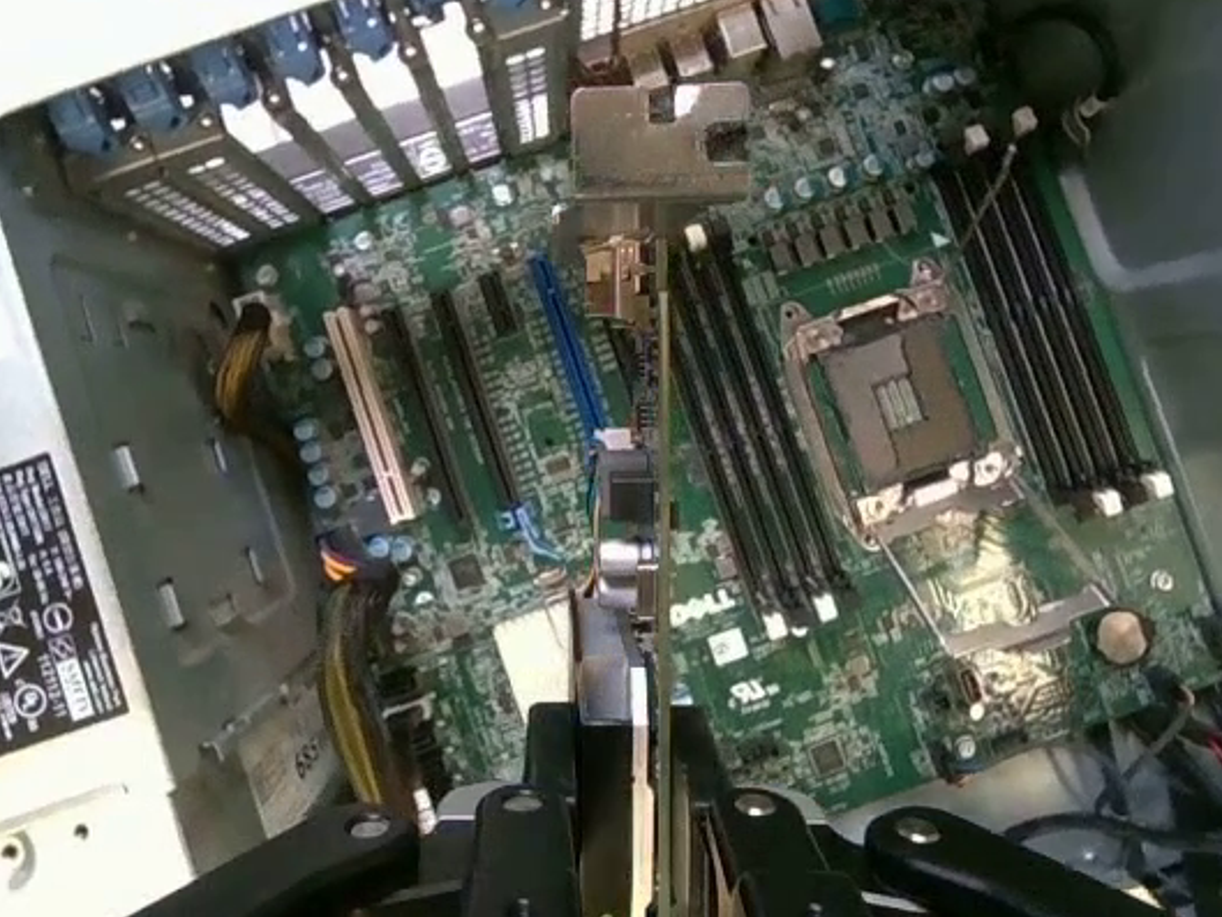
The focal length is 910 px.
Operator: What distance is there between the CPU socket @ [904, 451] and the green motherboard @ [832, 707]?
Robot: 10.3 centimeters
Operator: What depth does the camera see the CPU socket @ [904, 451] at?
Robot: 35.4 centimeters
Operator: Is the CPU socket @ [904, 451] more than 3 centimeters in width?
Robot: Yes
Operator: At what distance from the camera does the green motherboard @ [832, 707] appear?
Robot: 34.8 centimeters
